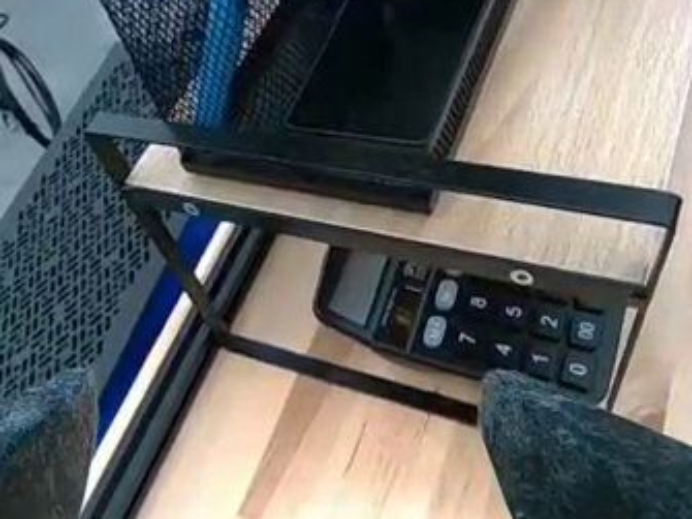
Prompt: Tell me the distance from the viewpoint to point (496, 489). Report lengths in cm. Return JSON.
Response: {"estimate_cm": 32.4}

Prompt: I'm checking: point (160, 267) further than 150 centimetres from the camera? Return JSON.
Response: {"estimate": false}

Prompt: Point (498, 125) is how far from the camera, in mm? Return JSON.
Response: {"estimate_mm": 255}

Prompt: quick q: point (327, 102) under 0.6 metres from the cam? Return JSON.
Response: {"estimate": true}

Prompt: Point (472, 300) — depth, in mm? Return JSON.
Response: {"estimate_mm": 352}

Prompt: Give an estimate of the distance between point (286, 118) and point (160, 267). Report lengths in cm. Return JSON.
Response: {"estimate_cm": 41.8}

